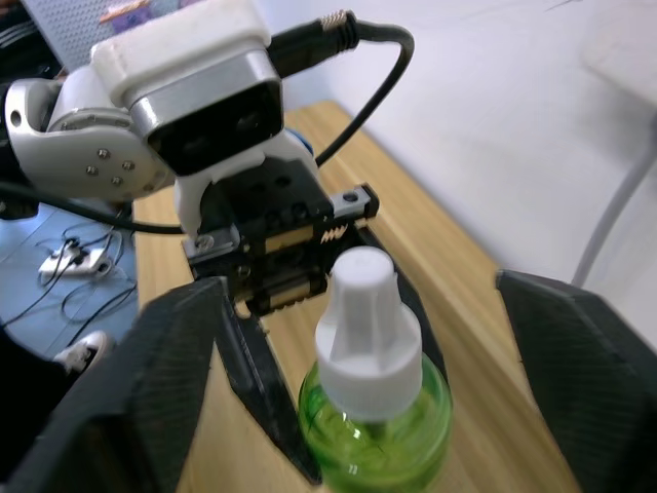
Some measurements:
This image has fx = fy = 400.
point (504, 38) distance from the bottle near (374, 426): 0.24 m
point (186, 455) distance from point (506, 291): 0.08 m
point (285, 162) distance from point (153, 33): 0.07 m
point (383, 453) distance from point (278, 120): 0.10 m
